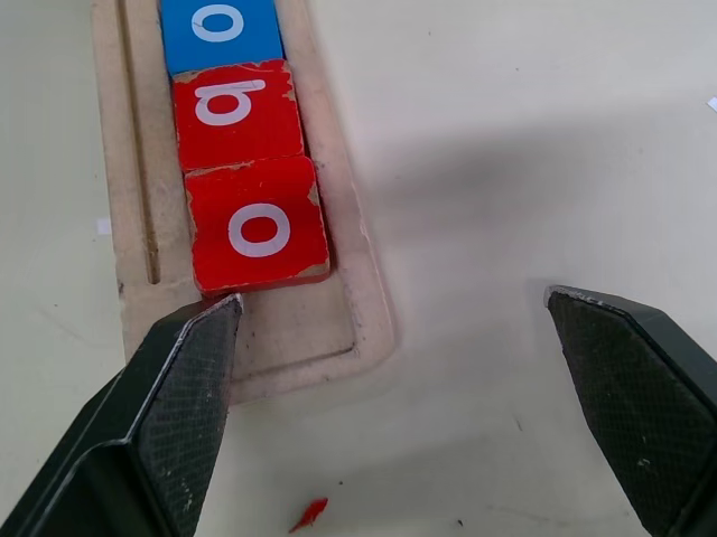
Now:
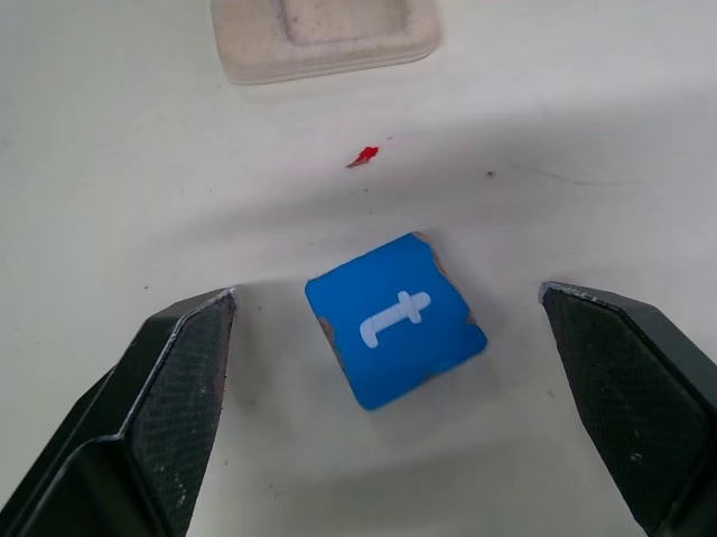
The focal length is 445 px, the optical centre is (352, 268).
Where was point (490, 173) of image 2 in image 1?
[458, 515]
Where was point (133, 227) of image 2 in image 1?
out of view
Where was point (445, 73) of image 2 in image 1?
[403, 378]
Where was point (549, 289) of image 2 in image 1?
on the gripper
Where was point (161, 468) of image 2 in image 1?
on the gripper
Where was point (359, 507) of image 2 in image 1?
out of view
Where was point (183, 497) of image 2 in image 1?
on the gripper
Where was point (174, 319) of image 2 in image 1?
on the gripper
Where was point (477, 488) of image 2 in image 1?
out of view
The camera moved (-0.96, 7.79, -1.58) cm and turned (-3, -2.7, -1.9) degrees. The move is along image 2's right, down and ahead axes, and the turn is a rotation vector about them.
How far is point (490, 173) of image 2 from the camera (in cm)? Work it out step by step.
Match in image 1: (458, 515)
Lens distortion: small
Corrected for the turn = (458, 515) rotated by (3, 2.7, 1.9) degrees = (469, 492)
Parallax in y = 492 - 173 = 319 px
Pixels from centre = 492 - 268 = 224 px
Depth = (focal length * move down - pixels from centre * move ahead) / parallax = (445 * 7.79 - 224 * (-1.58)) / 319 = (3466.55 - (-353.92)) / 319 = 3820.47 / 319 = 12.0 cm
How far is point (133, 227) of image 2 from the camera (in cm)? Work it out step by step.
Match in image 1: out of view, so can't triangulate
Depth by eye ~ 11.4 cm
